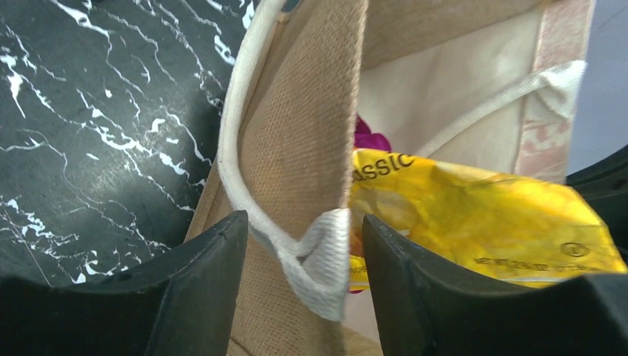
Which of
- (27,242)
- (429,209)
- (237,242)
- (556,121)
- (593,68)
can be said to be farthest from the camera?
(593,68)

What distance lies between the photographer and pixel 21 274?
25.8 cm

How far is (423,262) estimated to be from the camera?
8.6 centimetres

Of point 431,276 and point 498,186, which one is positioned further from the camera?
point 498,186

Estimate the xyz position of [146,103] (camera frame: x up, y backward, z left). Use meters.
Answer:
(0.075, -0.307, 0.156)

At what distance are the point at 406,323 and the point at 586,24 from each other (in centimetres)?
25.2

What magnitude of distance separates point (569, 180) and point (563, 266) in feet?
0.382

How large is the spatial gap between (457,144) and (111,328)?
0.274 metres

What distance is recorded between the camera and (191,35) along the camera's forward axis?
0.330 m

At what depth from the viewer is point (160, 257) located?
91 mm

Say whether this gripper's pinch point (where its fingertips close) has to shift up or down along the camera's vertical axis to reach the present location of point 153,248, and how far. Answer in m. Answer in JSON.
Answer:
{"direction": "down", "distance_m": 0.046}

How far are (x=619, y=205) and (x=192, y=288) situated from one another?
0.248 m

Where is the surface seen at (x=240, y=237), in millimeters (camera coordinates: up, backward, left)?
(-24, -135, 29)

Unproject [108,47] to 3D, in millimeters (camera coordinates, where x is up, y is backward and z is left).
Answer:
(124, -292, 185)

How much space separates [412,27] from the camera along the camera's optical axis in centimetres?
30.6

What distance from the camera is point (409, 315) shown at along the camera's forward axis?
3.16 inches

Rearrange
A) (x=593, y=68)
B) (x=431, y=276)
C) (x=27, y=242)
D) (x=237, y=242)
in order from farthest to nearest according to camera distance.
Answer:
(x=593, y=68)
(x=27, y=242)
(x=237, y=242)
(x=431, y=276)

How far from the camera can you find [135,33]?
304 mm

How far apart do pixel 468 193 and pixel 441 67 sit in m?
0.194

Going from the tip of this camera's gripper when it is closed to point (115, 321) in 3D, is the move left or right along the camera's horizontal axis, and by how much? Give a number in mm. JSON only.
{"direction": "left", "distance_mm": 28}

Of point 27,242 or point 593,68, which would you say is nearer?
point 27,242

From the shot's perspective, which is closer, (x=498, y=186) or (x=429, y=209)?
(x=498, y=186)

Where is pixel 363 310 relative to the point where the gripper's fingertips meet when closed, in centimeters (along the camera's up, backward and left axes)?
(-8.1, -9.7, -4.5)

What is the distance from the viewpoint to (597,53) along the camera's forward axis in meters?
0.435

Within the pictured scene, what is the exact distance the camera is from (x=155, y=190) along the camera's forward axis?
0.309 metres

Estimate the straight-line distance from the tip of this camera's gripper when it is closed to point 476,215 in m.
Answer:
0.087

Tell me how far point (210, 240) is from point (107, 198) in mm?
239
